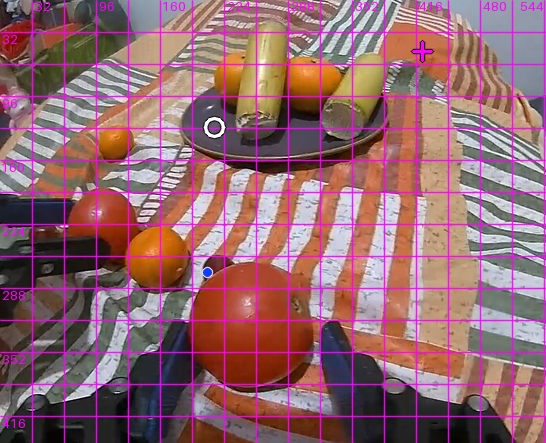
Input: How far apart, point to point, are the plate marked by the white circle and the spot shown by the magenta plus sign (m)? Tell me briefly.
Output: It's about 0.342 m.
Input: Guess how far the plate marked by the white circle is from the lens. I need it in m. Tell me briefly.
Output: That's 0.265 m.
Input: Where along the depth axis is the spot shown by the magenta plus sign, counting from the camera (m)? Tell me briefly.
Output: 0.358 m from the camera.
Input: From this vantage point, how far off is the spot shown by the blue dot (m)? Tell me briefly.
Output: About 0.148 m.
